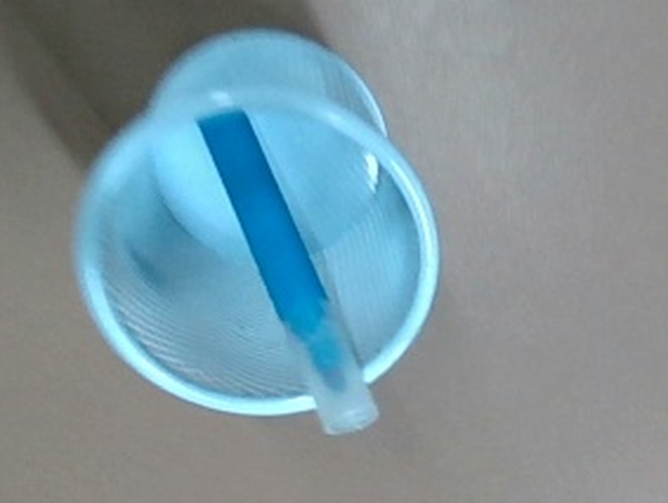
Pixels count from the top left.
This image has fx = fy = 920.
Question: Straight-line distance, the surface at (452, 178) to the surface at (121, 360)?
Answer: approximately 0.138 m

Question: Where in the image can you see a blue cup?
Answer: (145, 282)

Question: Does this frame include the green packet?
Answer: nope

